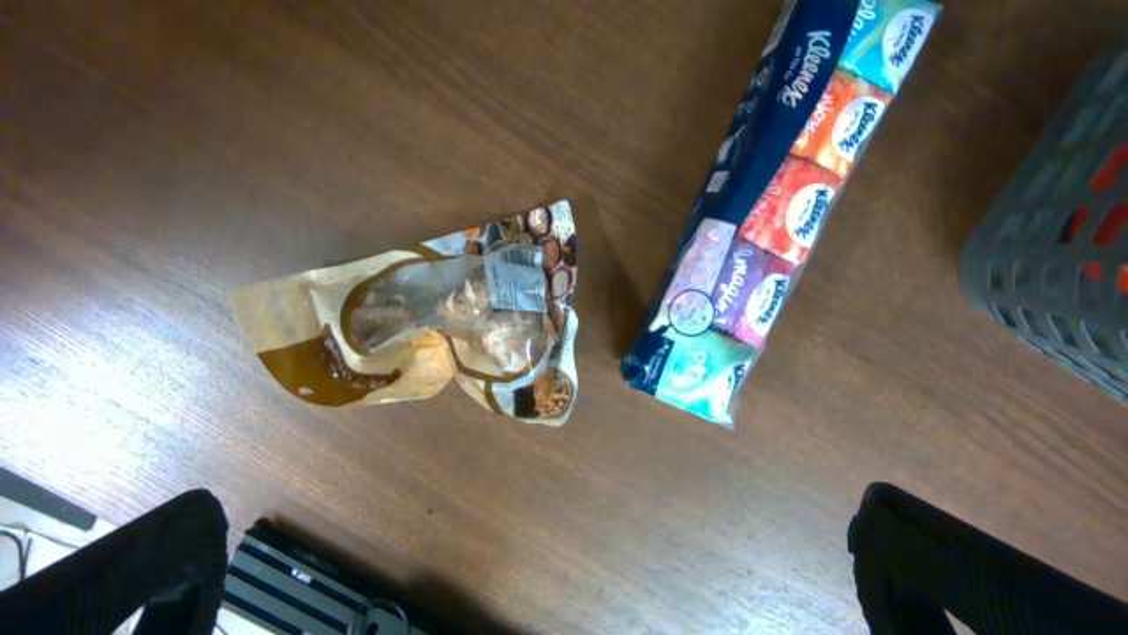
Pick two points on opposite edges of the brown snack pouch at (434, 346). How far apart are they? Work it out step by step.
True size ~ 17.7 cm
Edges: (284, 387), (571, 310)
Apparent size = sqrt((571 - 284)**2 + (387 - 310)**2) = 297 px
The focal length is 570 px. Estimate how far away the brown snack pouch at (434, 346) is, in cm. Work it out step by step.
Depth = focal length * true size / apparent size = 570 * 17.7 / 297 = 34.0 cm
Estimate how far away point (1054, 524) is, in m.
0.410
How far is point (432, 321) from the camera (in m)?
0.354
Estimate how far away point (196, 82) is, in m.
0.373
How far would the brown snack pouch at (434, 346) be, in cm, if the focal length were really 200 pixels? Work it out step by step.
Depth = focal length * true size / apparent size = 200 * 17.7 / 297 = 11.9 cm
